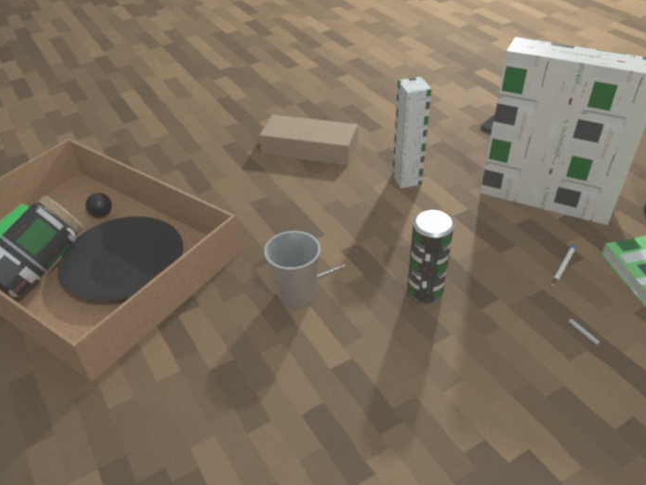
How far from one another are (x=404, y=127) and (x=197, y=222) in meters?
0.371

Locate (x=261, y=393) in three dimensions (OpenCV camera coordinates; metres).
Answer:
(-0.079, 0.192, 0.761)

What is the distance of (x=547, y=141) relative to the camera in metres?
0.939

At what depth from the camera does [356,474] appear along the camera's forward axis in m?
0.678

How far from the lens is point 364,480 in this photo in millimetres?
672

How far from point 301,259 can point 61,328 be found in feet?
1.164

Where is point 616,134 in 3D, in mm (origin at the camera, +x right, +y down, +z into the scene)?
(424, -155, 885)

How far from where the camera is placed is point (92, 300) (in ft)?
2.907

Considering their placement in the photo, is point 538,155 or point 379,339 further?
point 538,155

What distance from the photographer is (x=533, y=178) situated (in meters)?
0.990

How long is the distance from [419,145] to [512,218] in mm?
194

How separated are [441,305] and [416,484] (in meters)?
0.274

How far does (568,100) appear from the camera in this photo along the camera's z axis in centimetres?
88.6

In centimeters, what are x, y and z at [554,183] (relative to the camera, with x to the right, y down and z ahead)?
(37.1, -9.4, 97.7)

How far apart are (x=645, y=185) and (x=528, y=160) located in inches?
9.66

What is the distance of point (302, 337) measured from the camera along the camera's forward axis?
828 mm

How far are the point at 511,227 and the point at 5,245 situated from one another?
0.768 metres

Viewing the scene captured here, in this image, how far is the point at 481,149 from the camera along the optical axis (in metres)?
1.153

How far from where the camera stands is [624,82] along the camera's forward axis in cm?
83.6
